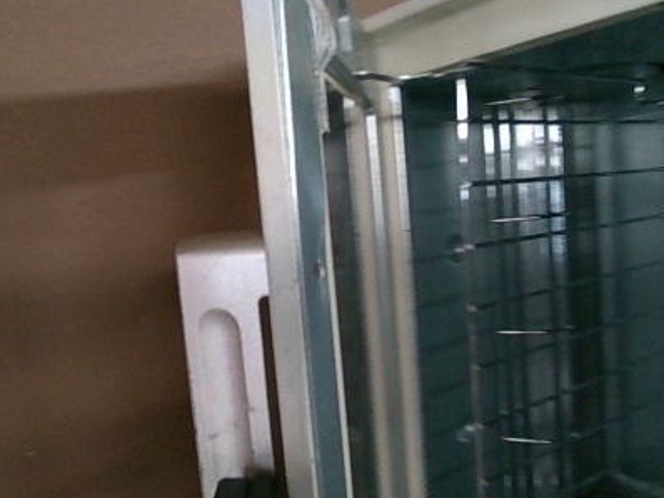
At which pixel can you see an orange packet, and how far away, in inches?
I can't answer that: there isn't an orange packet in the photo.
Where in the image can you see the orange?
I can't tell, because I don't see any orange.
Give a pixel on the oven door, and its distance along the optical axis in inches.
299,250, 5 in
